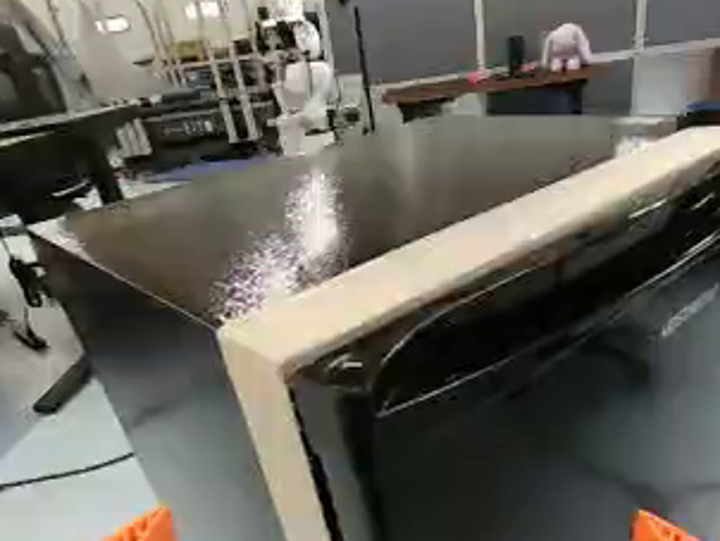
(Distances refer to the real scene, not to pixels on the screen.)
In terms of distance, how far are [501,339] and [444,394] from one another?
0.04 m

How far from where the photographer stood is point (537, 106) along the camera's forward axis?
10.793 ft

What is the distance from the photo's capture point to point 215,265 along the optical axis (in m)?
0.32

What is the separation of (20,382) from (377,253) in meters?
2.36

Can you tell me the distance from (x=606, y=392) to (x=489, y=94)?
3308 mm

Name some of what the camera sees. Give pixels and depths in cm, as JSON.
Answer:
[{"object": "shut black door", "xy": [575, 456], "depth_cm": 27.2}]

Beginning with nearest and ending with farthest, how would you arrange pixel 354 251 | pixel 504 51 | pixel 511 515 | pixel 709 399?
pixel 511 515
pixel 354 251
pixel 709 399
pixel 504 51

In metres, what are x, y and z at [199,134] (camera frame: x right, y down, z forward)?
(-1.394, -1.128, 5.528)

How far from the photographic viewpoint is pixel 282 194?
0.45 m

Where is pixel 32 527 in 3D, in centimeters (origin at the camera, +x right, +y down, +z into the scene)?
(-80.9, 62.8, 135.0)

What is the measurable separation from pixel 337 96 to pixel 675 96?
1926 millimetres

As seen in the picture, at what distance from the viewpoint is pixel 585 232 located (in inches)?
10.97

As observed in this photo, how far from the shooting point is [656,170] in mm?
362

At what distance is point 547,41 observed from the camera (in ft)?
9.98

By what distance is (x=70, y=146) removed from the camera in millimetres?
2103

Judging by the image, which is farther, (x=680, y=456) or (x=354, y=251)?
(x=680, y=456)

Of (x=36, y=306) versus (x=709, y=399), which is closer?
(x=709, y=399)

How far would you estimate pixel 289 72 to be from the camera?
9.763 ft
